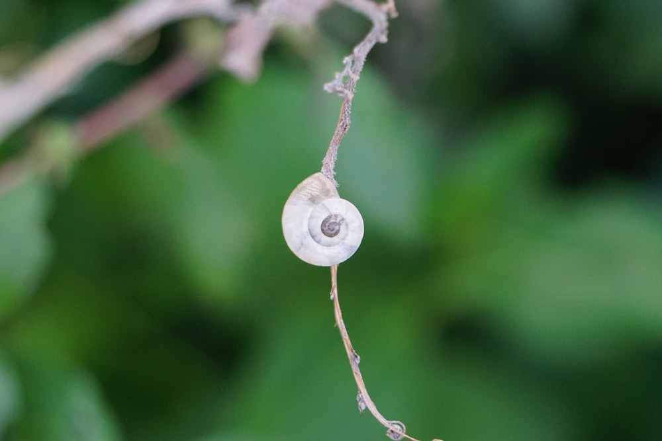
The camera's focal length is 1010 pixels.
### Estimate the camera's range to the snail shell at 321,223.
13.6 cm.

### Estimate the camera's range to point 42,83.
20.2 cm.

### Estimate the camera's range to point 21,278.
19.8 cm.

